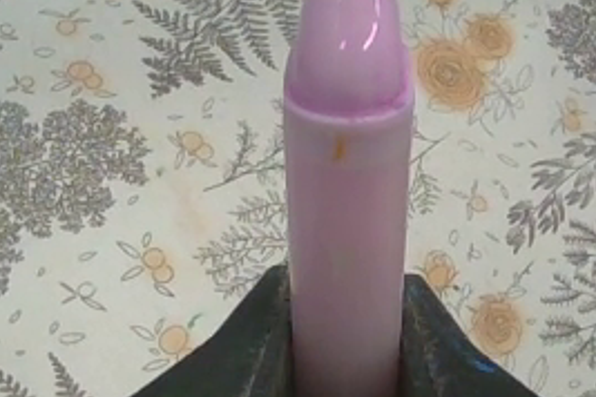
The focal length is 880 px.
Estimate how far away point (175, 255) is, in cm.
38.2
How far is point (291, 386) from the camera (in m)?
0.110
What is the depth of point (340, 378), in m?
0.113
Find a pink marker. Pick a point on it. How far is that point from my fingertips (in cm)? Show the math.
Where the fingertips would meet: pixel (347, 290), depth ≈ 14.9 cm
Pink marker: pixel (351, 65), depth ≈ 9.0 cm
Ahead = object depth − fingertip depth = 9.0 − 14.9 = -5.9 cm
Right of the fingertips ≈ 0.1 cm
Down from the fingertips ≈ -3.0 cm
Straight-line distance = √(ahead² + right² + down²) = √((-5.9)² + 0.1² + (-3.0)²) = 6.6 cm
